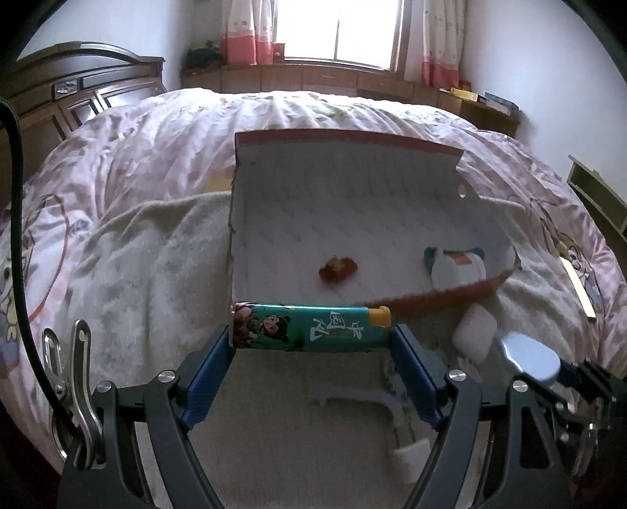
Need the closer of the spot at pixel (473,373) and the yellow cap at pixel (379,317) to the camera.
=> the yellow cap at pixel (379,317)
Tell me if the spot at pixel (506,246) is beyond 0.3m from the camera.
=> no
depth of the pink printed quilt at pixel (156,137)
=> 0.440m
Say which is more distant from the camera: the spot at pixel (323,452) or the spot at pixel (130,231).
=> the spot at pixel (130,231)
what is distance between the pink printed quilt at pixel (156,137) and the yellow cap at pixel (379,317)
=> 0.629m
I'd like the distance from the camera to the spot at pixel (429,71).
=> 1.830m
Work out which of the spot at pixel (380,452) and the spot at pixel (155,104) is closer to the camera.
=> the spot at pixel (380,452)
